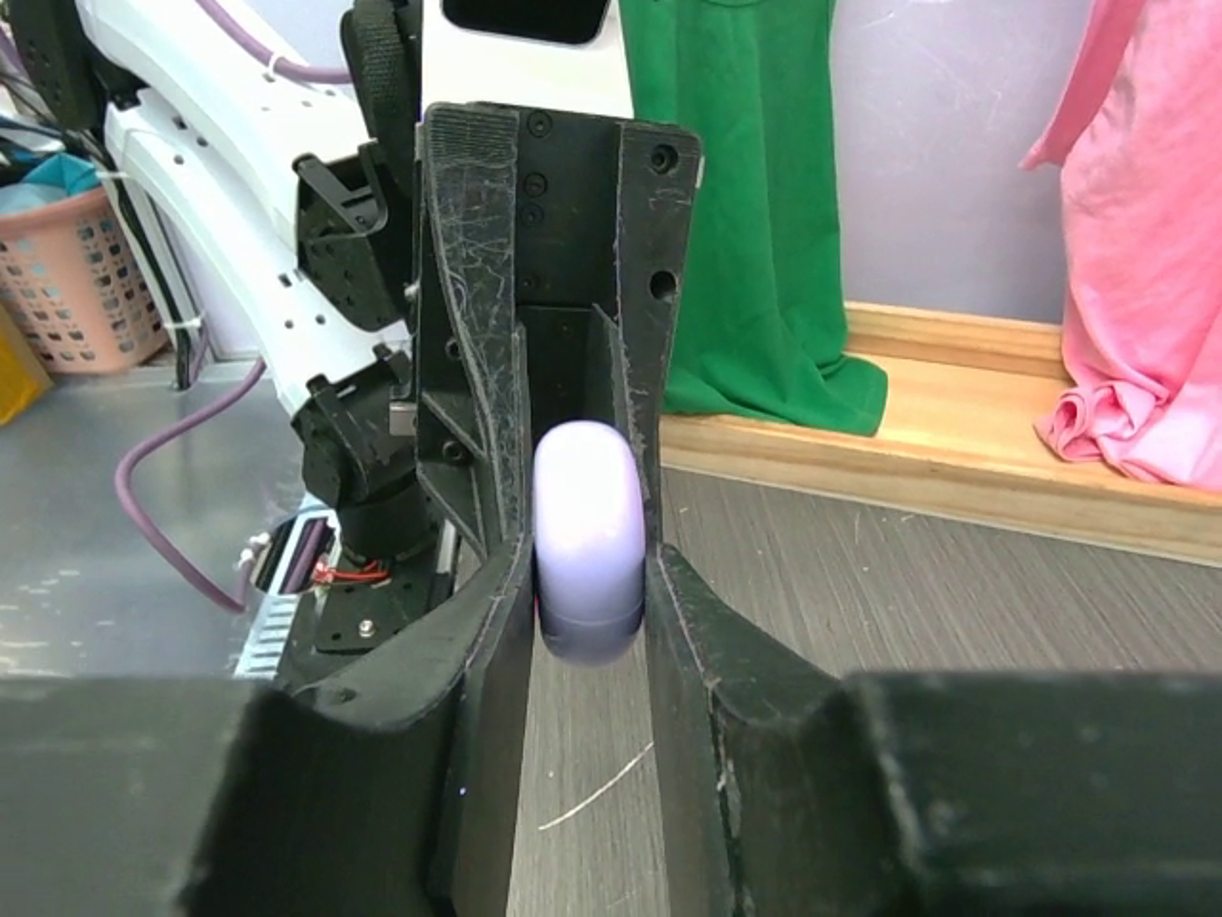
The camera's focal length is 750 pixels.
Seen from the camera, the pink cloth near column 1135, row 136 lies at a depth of 537 millimetres.
